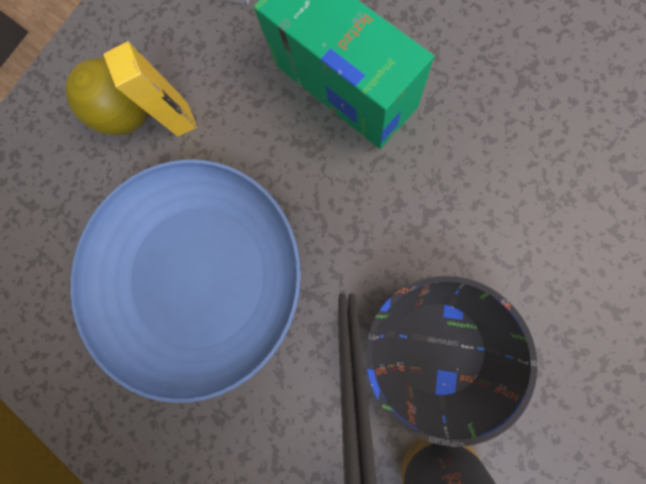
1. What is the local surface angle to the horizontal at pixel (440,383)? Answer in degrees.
0 deg
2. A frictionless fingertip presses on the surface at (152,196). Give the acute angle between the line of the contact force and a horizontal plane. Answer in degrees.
62 deg
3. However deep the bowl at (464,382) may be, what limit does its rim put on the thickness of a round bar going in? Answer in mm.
102 mm
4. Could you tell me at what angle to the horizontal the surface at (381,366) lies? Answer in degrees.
65 deg
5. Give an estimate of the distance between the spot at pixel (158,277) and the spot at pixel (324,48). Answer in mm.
230 mm
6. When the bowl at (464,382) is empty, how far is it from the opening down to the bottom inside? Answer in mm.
36 mm
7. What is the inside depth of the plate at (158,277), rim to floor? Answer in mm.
25 mm
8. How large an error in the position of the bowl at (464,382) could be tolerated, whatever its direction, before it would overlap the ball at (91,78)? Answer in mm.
257 mm
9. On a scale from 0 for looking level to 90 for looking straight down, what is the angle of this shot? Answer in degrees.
81 deg
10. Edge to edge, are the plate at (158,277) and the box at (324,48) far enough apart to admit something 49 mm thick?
yep
